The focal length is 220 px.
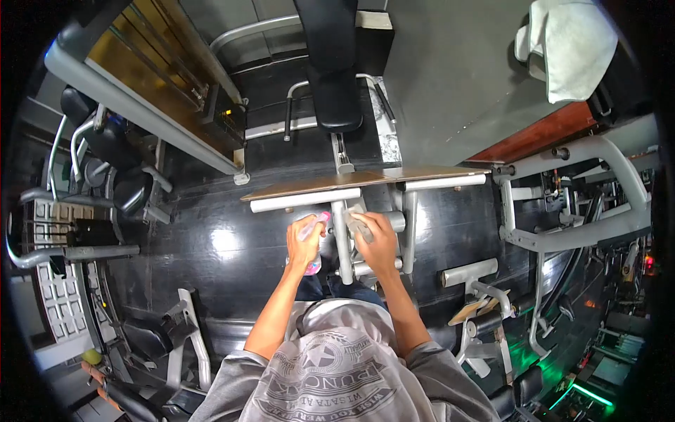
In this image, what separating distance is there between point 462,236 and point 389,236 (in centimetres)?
123.5

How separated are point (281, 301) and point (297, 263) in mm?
83

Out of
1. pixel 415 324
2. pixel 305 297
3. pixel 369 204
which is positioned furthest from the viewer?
pixel 369 204

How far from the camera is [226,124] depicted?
3.252 feet

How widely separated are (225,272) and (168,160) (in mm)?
935

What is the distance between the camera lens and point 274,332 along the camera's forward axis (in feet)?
1.14

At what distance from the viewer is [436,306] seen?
127.1 cm

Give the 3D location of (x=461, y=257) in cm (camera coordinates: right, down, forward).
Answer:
(89.4, 29.7, 134.4)

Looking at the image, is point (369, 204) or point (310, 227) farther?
point (369, 204)

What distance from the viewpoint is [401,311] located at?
40.9 centimetres

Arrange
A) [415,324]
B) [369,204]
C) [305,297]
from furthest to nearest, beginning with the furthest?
[369,204] → [305,297] → [415,324]

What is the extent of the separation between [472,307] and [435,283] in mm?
326

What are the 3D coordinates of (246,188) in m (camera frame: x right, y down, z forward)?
(-0.592, -0.182, 1.314)

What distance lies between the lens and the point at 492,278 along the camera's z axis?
124.3 centimetres

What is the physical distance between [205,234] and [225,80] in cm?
102.9

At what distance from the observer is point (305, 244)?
1.367 ft

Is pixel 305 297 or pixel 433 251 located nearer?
pixel 305 297

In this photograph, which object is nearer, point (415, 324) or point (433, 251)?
point (415, 324)

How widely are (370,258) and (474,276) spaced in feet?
4.02

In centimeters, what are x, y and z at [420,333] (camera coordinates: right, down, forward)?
(17.5, 24.5, 37.9)

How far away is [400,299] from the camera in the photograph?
419 millimetres

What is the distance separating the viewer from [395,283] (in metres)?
0.43

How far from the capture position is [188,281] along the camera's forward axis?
4.192 ft
